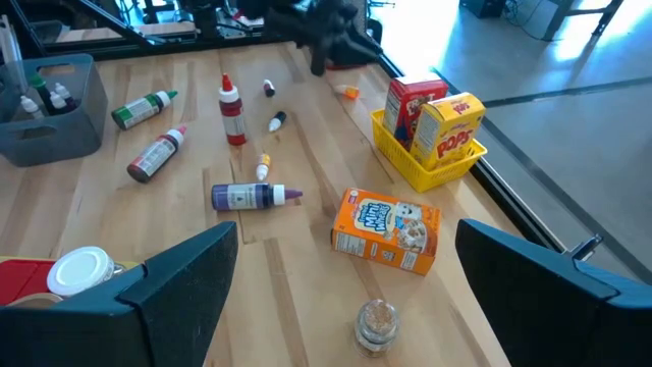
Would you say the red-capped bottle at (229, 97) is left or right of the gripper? Left
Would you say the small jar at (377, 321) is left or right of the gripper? Right
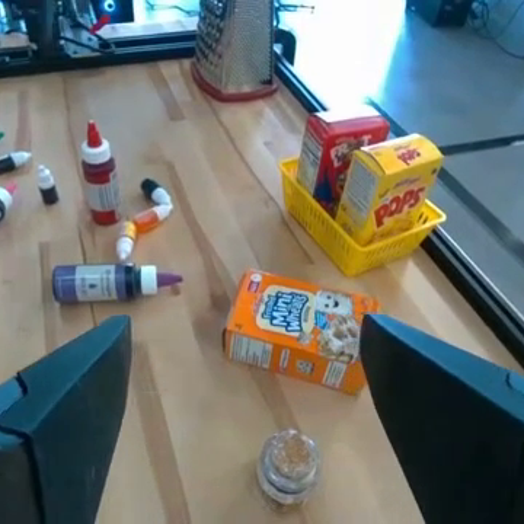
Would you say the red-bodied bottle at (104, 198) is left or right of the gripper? Left
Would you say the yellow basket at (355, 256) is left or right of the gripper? Right
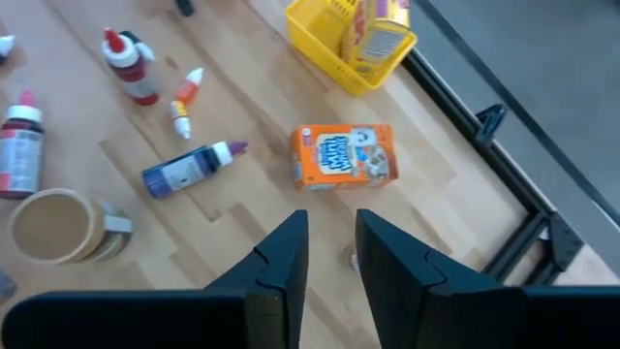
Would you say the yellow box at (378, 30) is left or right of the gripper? Right
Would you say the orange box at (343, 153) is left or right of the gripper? Right
